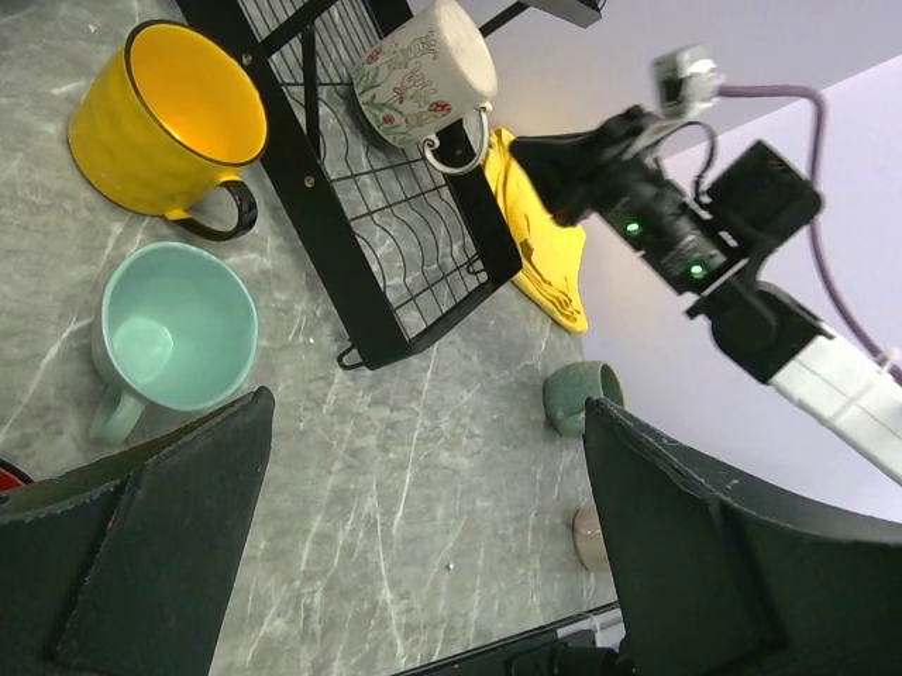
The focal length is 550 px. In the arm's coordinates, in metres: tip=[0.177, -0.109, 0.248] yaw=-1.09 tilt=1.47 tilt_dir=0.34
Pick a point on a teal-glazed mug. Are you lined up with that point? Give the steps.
Teal-glazed mug: at (174, 337)
Where the gripper would land, going straight down: (45, 511)
Gap right in the image ≈ 0.031 m
Gap up in the image ≈ 0.111 m
Image right, in the arm's axes = (cos(yaw), sin(yaw)) = (cos(-1.09), sin(-1.09)) = (0.462, -0.887)
Image up, in the arm's axes = (-sin(yaw), cos(yaw)) = (0.887, 0.462)
Move = gap right × image right + gap up × image up = 0.031 × (0.462, -0.887) + 0.111 × (0.887, 0.462) = (0.113, 0.024) m
Goal = tip + move = (0.177, -0.109) + (0.113, 0.024) = (0.290, -0.085) m
Length of the move = √(0.113² + 0.024²) = 0.116 m
Lined up (within 0.02 m)? 0.116 ≥ 0.02, so no
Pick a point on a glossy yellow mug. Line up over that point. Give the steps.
Glossy yellow mug: at (195, 95)
Where the gripper would land, going straight down: (45, 511)
Gap right in the image ≈ -0.020 m, after correcting for the viewing angle (in raw pixels, the point is right of the landing spot)
Gap up in the image ≈ 0.253 m
Image right, in the arm's axes = (cos(yaw), sin(yaw)) = (cos(-1.09), sin(-1.09)) = (0.462, -0.887)
Image up, in the arm's axes = (-sin(yaw), cos(yaw)) = (0.887, 0.462)
Move = gap right × image right + gap up × image up = -0.020 × (0.462, -0.887) + 0.253 × (0.887, 0.462) = (0.215, 0.135) m
Goal = tip + move = (0.177, -0.109) + (0.215, 0.135) = (0.392, 0.026) m
Length of the move = √(0.215² + 0.135²) = 0.254 m
Lined up to begin with (within 0.02 m)? 0.254 ≥ 0.02, so no
